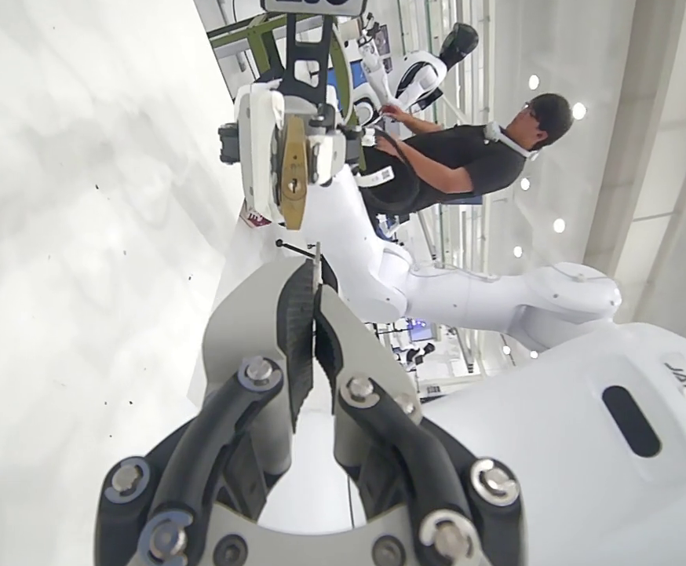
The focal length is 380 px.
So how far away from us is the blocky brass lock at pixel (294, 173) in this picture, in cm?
17.5 cm

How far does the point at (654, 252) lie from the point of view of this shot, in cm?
489.1 cm

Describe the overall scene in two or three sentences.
A robot gripper points towards a brass-coloured piece with a keyhole, beside a pale surface with small dark specks. White robot arms fill much of the view, and a person in a black shirt is working in the background. The room appears sideways, with a bright ceiling and lights on the right.

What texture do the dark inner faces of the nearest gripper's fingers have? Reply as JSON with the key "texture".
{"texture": "ridged"}

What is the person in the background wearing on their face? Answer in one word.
Glasses

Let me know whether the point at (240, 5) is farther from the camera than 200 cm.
Yep

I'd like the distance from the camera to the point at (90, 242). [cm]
26.9 cm

